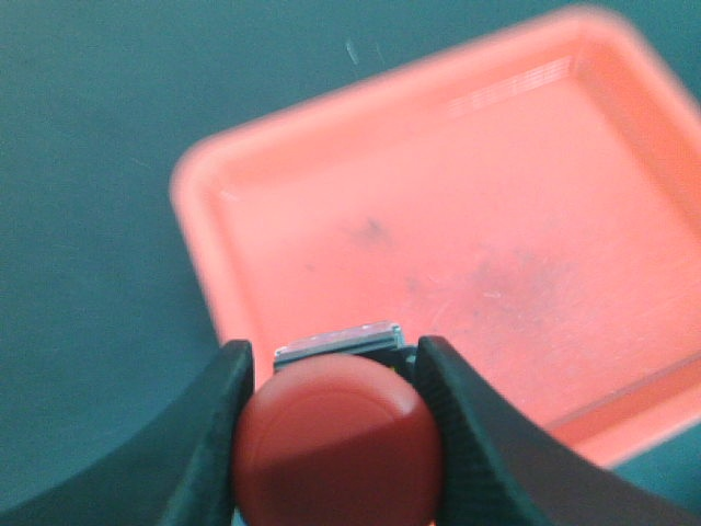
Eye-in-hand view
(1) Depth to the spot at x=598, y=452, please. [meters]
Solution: About 0.269m.
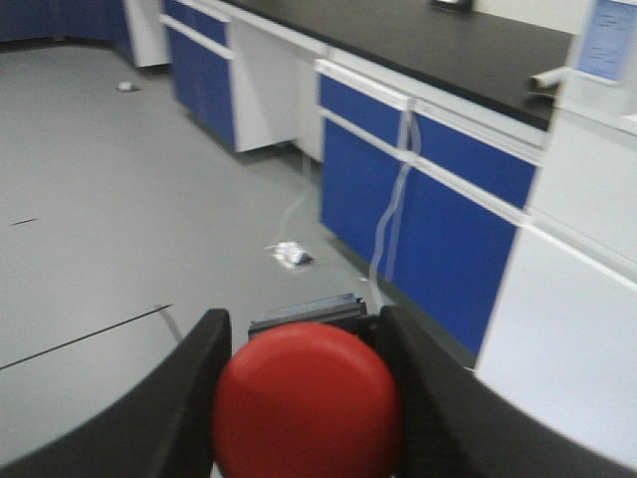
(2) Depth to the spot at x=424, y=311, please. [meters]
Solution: About 1.550m.
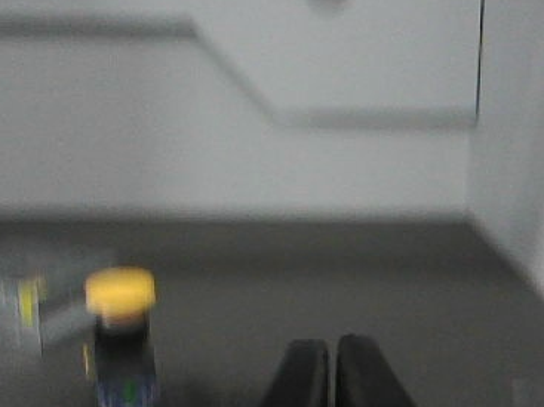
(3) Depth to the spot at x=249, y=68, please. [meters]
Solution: About 0.946m.
